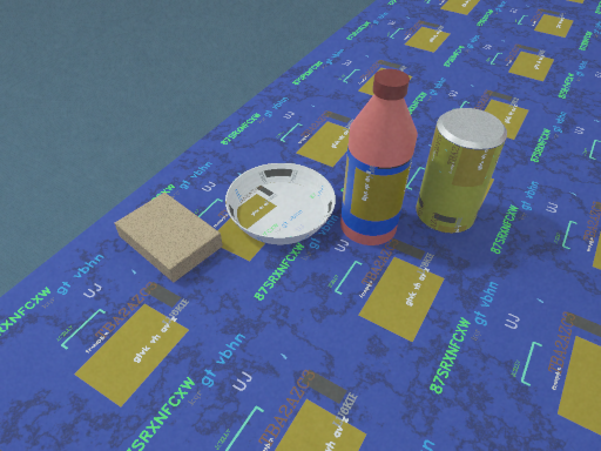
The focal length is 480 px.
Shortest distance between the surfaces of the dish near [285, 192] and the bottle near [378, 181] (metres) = 0.008
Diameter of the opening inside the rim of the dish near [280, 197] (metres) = 0.119
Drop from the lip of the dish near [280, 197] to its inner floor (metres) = 0.021
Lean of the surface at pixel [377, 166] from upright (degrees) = 0
